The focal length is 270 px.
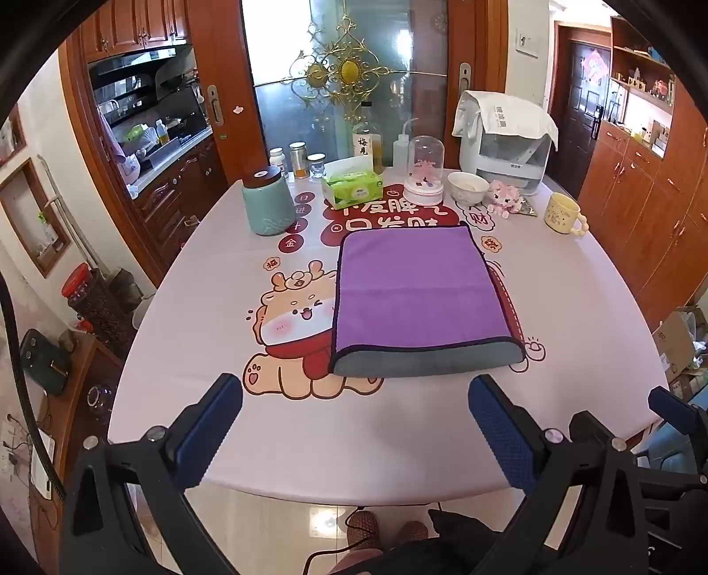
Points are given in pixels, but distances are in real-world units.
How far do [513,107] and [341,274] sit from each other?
25.90 inches

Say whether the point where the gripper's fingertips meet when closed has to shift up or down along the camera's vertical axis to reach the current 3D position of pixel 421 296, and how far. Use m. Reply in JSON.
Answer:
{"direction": "up", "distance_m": 0.040}

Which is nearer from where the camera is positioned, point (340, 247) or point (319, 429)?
point (319, 429)

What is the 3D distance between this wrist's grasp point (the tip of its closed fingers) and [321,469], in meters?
0.244

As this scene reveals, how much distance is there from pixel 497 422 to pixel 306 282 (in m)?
0.444

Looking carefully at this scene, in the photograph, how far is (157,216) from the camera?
1.245 metres

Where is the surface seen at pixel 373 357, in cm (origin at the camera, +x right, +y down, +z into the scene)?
(2.9, 8.0, 37.2)

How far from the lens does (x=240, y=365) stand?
393 millimetres

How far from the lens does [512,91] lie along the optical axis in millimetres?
566

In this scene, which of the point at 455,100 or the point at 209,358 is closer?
the point at 209,358

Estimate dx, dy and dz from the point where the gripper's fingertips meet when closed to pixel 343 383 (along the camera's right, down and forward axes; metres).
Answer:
(-0.012, 0.082, 0.238)

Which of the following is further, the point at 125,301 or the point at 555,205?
the point at 125,301

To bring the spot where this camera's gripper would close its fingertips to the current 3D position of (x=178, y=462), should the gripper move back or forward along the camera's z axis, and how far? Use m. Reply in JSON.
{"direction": "back", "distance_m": 0.073}

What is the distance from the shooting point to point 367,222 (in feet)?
2.004

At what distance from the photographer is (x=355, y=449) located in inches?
12.14

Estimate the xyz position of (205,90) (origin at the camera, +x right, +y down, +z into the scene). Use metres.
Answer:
(-0.497, -0.709, 0.616)

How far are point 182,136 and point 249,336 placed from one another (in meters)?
2.021

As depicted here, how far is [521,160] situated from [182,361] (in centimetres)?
95.9

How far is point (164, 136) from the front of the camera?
1244mm

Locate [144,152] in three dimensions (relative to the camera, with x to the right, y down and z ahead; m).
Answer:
(-1.283, -0.905, 1.119)

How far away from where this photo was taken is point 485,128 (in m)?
0.530

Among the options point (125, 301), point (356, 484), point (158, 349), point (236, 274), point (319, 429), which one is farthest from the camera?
point (125, 301)

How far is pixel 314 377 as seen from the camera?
1.238ft

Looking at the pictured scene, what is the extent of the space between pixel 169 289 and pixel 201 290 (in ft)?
0.342

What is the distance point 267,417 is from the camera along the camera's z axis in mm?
338

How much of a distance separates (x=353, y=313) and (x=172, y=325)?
356mm

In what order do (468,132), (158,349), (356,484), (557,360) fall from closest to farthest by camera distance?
(356,484)
(557,360)
(158,349)
(468,132)
